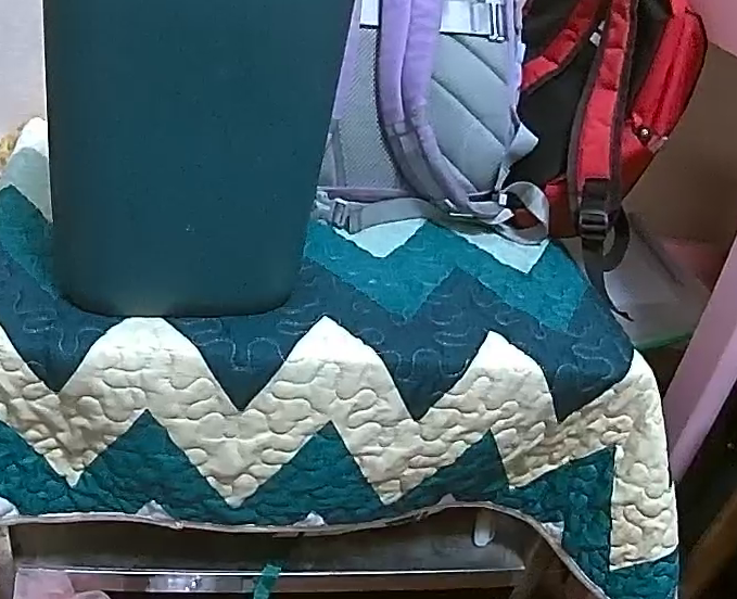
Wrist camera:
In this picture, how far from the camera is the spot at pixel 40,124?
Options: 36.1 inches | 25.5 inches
36.1 inches
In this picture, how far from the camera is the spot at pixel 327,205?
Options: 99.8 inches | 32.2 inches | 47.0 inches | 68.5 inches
32.2 inches
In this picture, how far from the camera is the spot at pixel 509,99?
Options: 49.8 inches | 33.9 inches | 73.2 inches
33.9 inches
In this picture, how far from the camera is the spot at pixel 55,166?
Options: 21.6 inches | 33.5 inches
21.6 inches
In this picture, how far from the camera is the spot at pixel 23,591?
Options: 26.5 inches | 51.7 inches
26.5 inches
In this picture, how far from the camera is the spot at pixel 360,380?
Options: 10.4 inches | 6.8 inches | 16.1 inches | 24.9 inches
24.9 inches
